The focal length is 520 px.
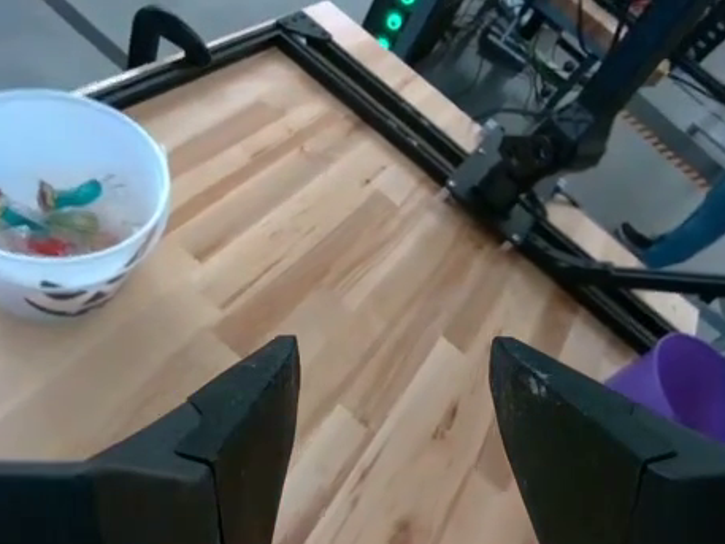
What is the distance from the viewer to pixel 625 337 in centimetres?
68.1

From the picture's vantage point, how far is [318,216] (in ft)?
1.874

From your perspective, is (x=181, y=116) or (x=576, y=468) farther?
(x=181, y=116)

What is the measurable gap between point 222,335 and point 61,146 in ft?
0.639

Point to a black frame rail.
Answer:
(398, 119)

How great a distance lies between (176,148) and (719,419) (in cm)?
64.3

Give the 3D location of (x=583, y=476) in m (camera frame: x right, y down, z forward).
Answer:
(0.031, 0.029, 0.073)

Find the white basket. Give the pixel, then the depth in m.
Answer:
[34,191], 0.380 m

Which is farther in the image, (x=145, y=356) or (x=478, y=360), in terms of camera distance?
(x=478, y=360)

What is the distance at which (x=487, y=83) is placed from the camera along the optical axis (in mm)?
2711

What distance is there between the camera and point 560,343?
62.7 cm

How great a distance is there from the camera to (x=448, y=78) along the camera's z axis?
2.554m

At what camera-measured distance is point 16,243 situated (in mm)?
353

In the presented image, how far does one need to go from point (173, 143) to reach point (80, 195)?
16.0 centimetres

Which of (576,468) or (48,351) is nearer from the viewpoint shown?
(576,468)

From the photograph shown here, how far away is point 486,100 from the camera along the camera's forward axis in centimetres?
261.6

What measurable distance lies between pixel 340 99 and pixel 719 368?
1.816ft

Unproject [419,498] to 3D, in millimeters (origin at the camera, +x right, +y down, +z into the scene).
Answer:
(49, 197, 444)

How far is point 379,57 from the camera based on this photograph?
2.612ft
